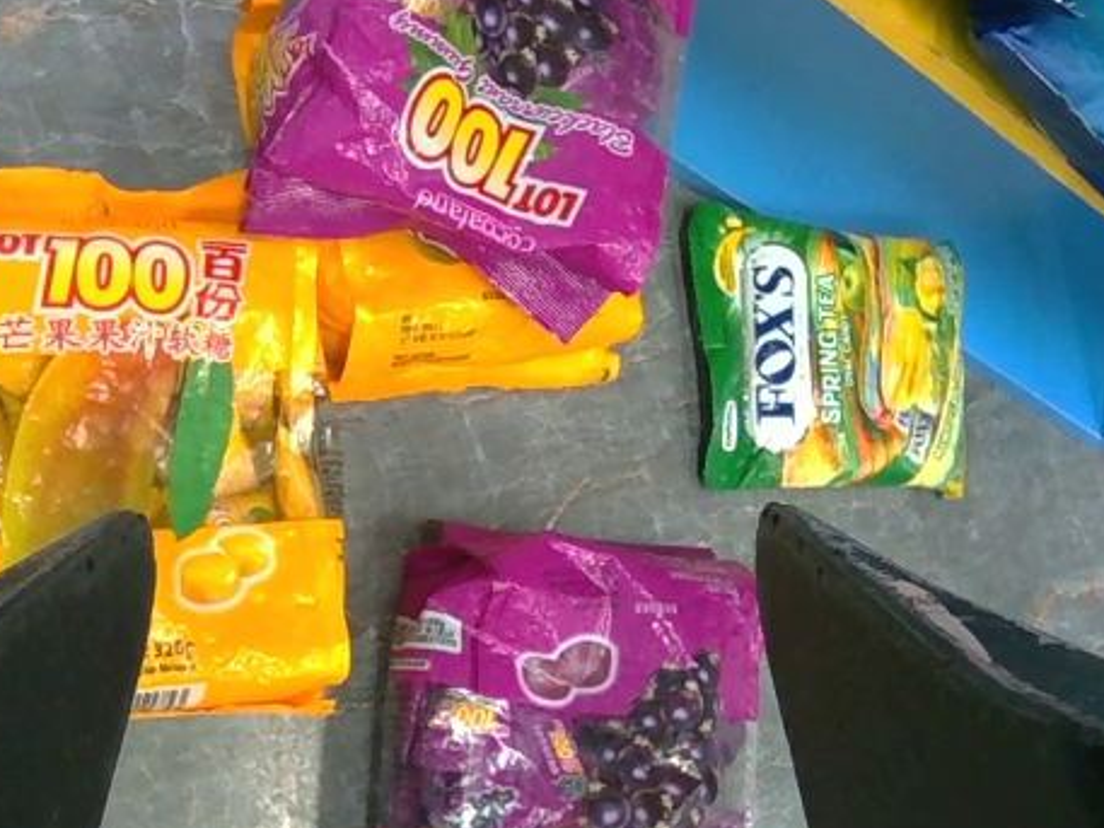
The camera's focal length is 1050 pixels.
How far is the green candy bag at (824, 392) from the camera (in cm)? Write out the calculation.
True size ≈ 12.3 cm
Edges: (824, 230), (824, 486)
Size in pixels = 486 - 230 = 256 px
Distance = focal length * true size / size in pixels = 1050 * 12.3 / 256 = 50.4 cm
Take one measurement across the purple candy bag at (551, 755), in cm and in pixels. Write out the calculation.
True size ≈ 12.8 cm
Edges: (385, 752), (745, 759)
Size in pixels = sqrt((745 - 385)^2 + (759 - 752)^2) = 360 px
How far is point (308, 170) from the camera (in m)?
0.30
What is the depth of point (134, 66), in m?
0.39
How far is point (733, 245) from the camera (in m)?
0.50
